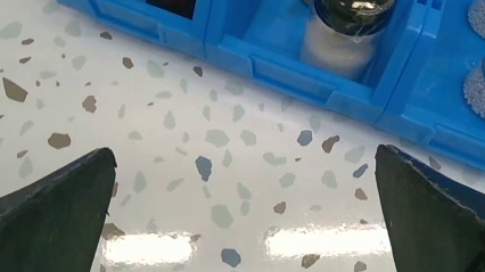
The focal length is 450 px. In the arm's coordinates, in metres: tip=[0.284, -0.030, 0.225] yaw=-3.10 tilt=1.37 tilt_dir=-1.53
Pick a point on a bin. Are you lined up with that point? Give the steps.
Bin: at (309, 71)
Spot straight below the gripper: (243, 254)
Gap right in the picture ≈ 0.047 m
Gap up in the picture ≈ 0.129 m
Picture right, in the arm's axes = (cos(yaw), sin(yaw)) = (cos(-3.10), sin(-3.10)) = (-0.999, -0.042)
Picture up, in the arm's axes = (-sin(yaw), cos(yaw)) = (0.042, -0.999)
Move = gap right × picture right + gap up × picture up = 0.047 × (-0.999, -0.042) + 0.129 × (0.042, -0.999) = (-0.042, -0.131) m
Target = tip + move = (0.284, -0.030) + (-0.042, -0.131) = (0.242, -0.161) m
Distance to move = √((-0.042)² + (-0.131)²) = 0.138 m
Lined up (within 0.02 m)? 0.138 ≥ 0.02, so no
